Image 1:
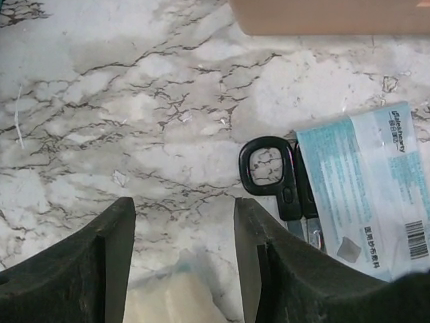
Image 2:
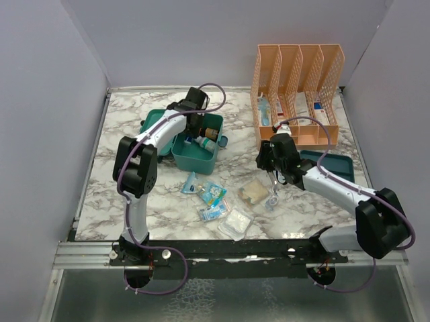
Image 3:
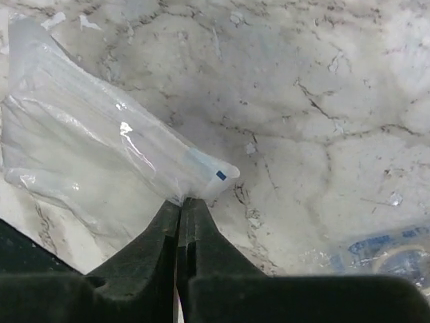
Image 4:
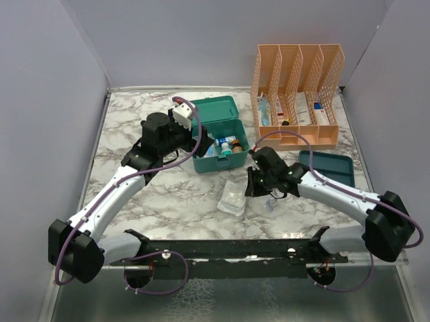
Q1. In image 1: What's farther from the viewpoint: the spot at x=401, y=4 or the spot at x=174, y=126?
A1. the spot at x=174, y=126

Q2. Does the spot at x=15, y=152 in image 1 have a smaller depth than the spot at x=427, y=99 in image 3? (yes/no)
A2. no

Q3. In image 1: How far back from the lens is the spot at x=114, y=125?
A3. 24.2cm

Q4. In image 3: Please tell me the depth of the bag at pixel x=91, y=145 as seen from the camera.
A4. 14.5cm

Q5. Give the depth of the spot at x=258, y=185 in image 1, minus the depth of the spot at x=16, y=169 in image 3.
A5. 5.4cm

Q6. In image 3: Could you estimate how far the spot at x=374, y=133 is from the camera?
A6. 20.7cm

